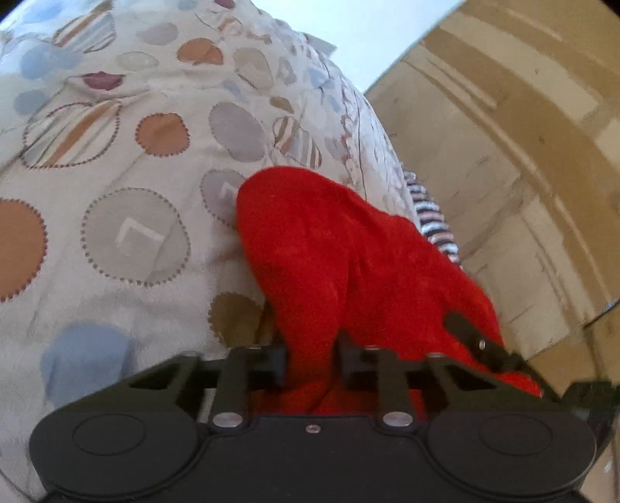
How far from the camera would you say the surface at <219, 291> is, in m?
About 0.17 metres.
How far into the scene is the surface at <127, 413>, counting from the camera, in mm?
It's 54 millimetres away.
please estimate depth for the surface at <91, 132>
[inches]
5 inches from the camera.
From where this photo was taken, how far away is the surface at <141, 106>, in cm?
The camera is 17 centimetres from the surface at <141, 106>.
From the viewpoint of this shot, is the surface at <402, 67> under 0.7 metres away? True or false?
false
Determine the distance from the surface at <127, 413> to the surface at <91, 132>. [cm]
About 19 centimetres.
